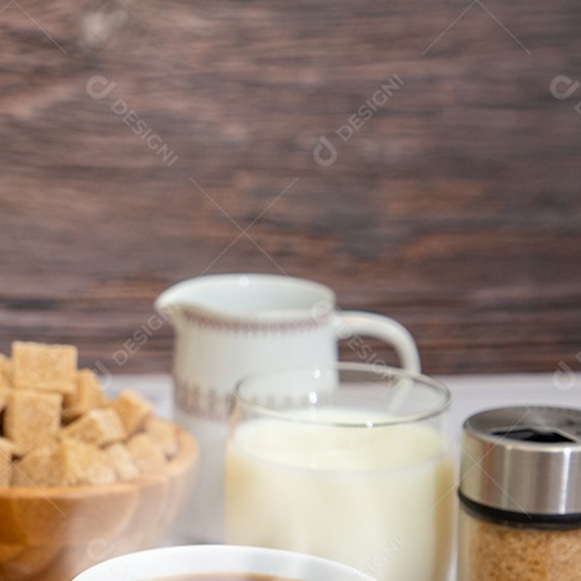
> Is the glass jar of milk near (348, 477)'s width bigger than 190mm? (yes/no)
no
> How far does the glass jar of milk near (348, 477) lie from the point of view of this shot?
76.9cm
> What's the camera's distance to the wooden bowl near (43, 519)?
79.0cm
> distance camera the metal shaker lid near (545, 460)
71.0cm
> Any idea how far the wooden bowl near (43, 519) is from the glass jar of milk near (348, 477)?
11.2cm
